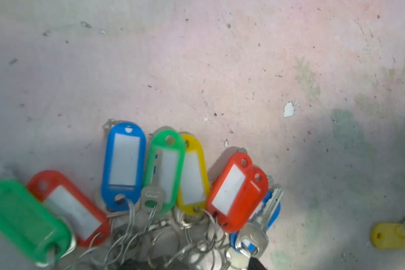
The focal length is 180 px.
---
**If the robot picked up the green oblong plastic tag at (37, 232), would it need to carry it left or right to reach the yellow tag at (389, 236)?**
Right

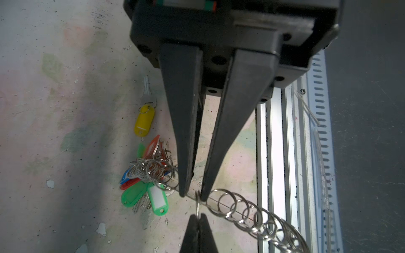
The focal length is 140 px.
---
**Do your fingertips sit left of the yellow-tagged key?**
No

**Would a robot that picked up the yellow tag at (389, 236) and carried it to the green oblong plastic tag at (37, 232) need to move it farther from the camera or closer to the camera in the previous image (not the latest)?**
Closer

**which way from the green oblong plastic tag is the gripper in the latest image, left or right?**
Right

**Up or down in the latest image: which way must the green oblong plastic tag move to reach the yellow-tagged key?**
Up

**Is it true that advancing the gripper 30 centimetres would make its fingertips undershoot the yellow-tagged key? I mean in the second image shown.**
No

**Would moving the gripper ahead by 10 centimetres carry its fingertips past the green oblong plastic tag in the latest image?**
Yes

